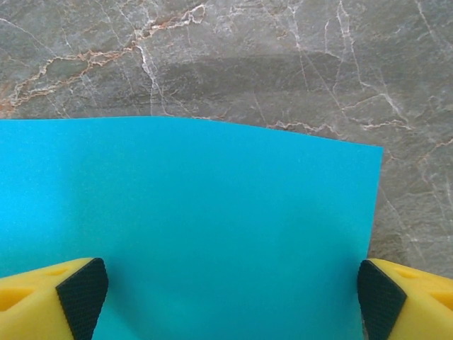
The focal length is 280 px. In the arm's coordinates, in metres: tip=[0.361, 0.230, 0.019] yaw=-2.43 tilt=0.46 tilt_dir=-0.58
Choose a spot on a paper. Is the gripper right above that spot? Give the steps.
Paper: at (228, 229)
Spot straight below the gripper: (231, 268)
Gap right in the image: about 0.000 m
Gap up in the image: about 0.013 m
Image right, in the arm's axes = (cos(yaw), sin(yaw)) = (cos(-2.43), sin(-2.43)) = (-0.757, -0.653)
Image up, in the arm's axes = (-sin(yaw), cos(yaw)) = (0.653, -0.757)
Move = gap right * image right + gap up * image up = 0.000 * (-0.757, -0.653) + 0.013 * (0.653, -0.757) = (0.008, -0.010) m
New position = tip + move = (0.361, 0.230) + (0.008, -0.010) = (0.369, 0.220) m
Distance to move = sqrt(0.008^2 + (-0.010)^2) = 0.013 m
Lined up (within 0.02 m)? 0.013 < 0.02, so yes
